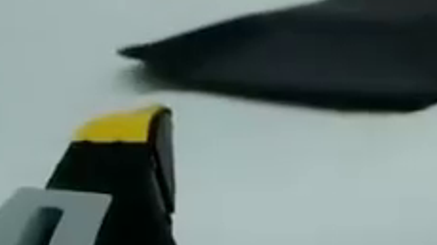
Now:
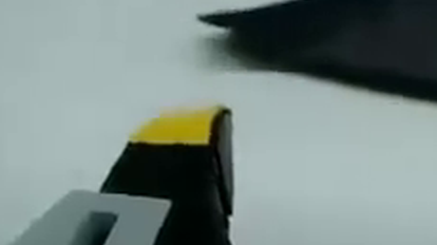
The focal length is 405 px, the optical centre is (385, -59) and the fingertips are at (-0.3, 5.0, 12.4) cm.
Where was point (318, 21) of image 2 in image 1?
[220, 48]
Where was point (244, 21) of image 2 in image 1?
[155, 53]
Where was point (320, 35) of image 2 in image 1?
[220, 59]
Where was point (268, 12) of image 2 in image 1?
[175, 42]
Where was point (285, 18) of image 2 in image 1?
[191, 46]
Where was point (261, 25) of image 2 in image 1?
[172, 54]
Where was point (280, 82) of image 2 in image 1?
[190, 99]
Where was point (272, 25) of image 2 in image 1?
[182, 54]
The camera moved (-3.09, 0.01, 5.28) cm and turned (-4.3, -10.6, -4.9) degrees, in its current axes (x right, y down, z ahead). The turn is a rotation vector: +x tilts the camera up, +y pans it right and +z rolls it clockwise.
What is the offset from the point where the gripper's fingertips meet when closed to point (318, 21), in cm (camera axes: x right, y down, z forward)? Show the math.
Match in image 1: (220, 48)
Lens distortion: too large to triangulate
Estimated depth ≈ 20.1 cm
Right of the camera = (x - centre x) × depth / focal length = (318 - 385) × 20.1 / 405 = -3.3 cm
Down from the camera = (y - centre y) × depth / focal length = (21 - (-59)) × 20.1 / 405 = 4.0 cm
From the fingertips = (right, down, depth) - fingertips = (-3.3, 4.0, 20.1) - (-0.3, 5.0, 12.4) = (-3.0, -1.0, 7.7) cm
Between the fingers? no
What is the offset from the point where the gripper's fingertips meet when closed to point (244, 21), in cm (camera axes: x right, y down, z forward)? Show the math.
Match in image 1: (155, 53)
Lens distortion: too large to triangulate
Estimated depth ≈ 19.3 cm
Right of the camera ≈ -7.2 cm
Down from the camera ≈ 4.1 cm
From the fingertips = (right, down, depth) - fingertips = (-7.2, 4.1, 19.3) - (-0.3, 5.0, 12.4) = (-6.9, -0.9, 6.9) cm
Between the fingers? no
